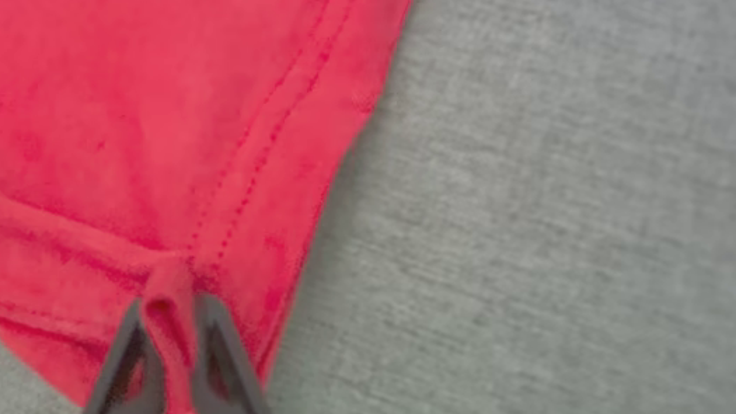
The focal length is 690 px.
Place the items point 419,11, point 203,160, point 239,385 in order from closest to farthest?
point 239,385
point 203,160
point 419,11

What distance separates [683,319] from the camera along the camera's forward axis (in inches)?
5.40

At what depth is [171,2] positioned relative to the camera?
14.0cm

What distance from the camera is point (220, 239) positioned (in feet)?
0.39

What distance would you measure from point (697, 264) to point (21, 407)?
126 millimetres

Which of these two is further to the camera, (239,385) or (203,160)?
(203,160)

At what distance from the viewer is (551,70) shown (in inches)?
5.95

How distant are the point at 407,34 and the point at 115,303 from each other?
0.08m

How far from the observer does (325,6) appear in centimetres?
14.3

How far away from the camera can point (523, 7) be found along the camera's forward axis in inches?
6.14

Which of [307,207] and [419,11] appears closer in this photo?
[307,207]

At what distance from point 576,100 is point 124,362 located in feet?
0.34

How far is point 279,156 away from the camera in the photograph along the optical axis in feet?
0.42

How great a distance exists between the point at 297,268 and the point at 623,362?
0.06 metres

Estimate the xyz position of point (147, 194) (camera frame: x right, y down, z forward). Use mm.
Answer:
(-40, -3, 124)

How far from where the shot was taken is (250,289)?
0.12 metres

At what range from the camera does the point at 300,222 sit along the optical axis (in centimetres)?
12.6

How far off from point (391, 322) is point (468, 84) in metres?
0.05

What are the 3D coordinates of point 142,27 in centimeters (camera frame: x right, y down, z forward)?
(-4.5, -3.7, 13.7)

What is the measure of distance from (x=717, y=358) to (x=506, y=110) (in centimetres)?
5.7

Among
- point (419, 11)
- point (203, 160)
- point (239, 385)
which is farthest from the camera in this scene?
point (419, 11)

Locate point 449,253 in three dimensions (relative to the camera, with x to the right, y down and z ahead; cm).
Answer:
(1.4, 0.9, 13.5)
